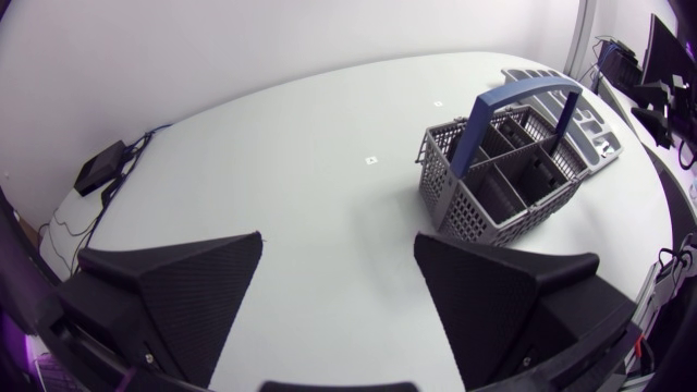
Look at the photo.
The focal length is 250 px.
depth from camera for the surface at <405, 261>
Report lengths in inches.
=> 11.9 in
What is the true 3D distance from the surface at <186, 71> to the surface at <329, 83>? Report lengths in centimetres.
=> 40.2 cm
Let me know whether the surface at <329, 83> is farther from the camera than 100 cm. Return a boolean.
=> false
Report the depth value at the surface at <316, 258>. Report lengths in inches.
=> 12.6 in
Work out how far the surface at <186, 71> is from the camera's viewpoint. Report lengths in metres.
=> 0.539 m
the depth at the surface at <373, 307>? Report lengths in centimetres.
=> 26.9 cm
